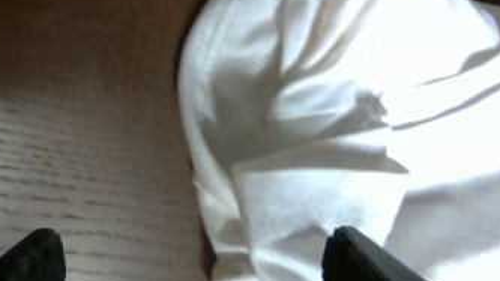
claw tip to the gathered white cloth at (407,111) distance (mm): 103
